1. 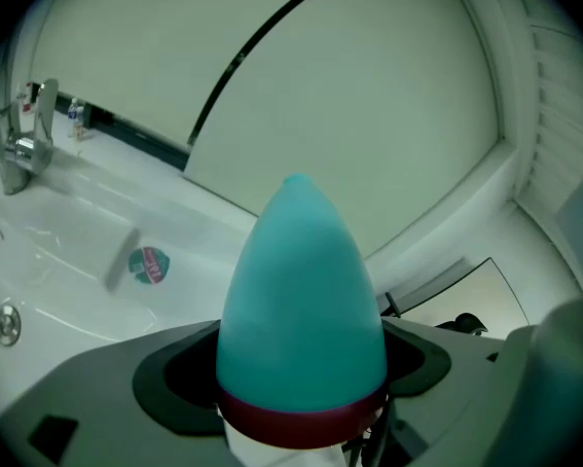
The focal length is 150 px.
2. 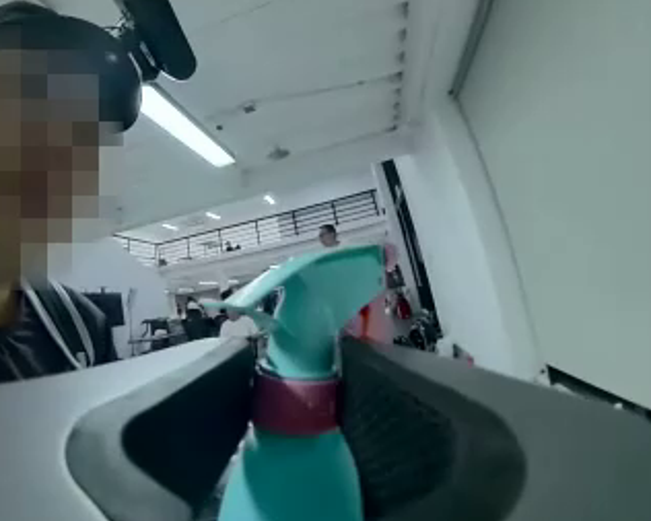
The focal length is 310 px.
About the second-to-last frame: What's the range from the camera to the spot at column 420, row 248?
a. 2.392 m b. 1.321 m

b

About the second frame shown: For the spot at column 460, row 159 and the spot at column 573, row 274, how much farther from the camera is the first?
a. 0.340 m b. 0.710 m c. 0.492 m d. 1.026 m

b

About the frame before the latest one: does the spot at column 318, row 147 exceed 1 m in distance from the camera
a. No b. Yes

a

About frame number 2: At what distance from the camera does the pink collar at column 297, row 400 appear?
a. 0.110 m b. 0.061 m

a

